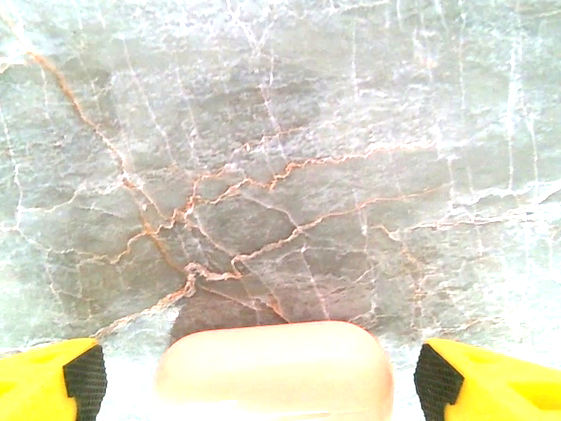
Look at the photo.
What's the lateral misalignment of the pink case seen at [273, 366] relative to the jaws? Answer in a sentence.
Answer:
The left-right offset of the pink case seen at [273, 366] with respect to the end effector is 3 mm right.
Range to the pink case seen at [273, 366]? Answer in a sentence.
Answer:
The pink case seen at [273, 366] lies at roughly 87 mm from the camera.
